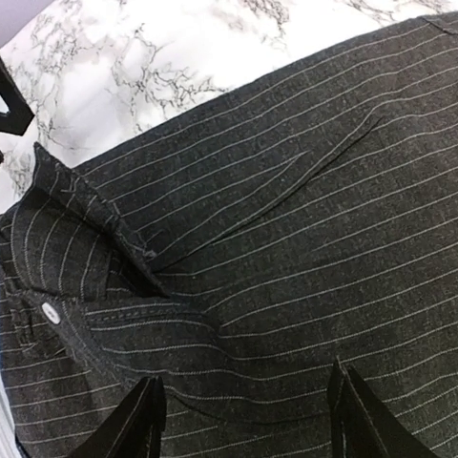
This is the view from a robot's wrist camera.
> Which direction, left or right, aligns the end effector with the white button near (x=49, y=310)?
left
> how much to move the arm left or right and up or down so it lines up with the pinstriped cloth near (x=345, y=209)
5.2 centimetres to the right; 2.9 centimetres up
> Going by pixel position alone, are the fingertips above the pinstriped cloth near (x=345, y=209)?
no
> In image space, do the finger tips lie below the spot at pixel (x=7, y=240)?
yes
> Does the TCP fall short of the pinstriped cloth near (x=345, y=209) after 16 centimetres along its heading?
no
